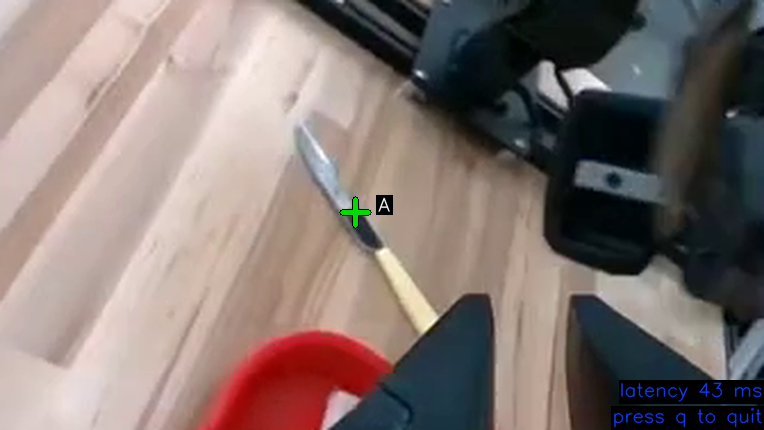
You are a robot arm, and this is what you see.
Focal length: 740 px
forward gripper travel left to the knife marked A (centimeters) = 39.3
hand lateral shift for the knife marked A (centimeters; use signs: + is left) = 9.3
